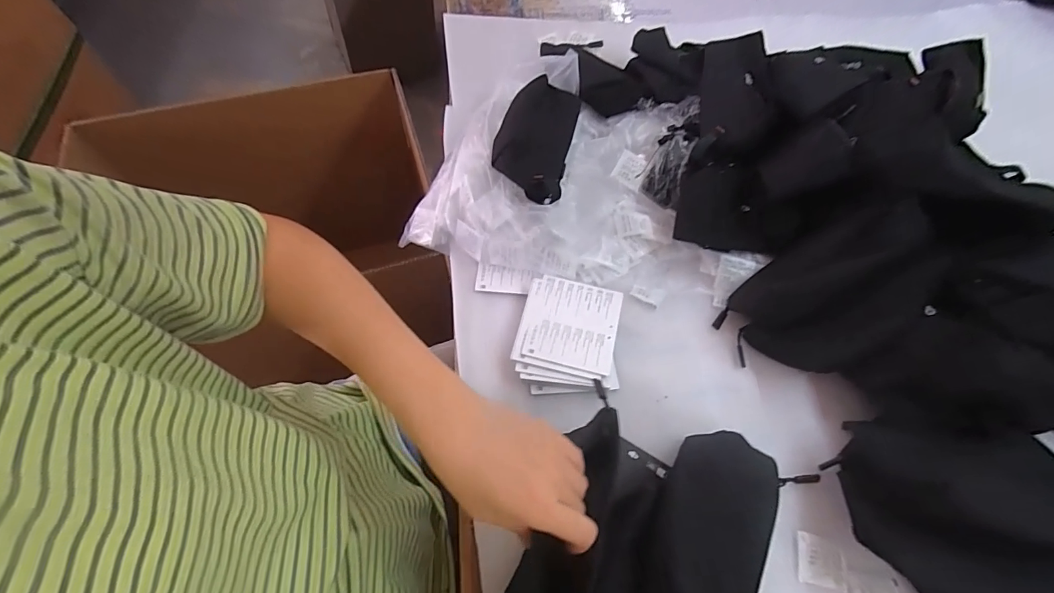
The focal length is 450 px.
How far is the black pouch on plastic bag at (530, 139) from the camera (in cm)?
54.6
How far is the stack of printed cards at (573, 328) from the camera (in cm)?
47.4
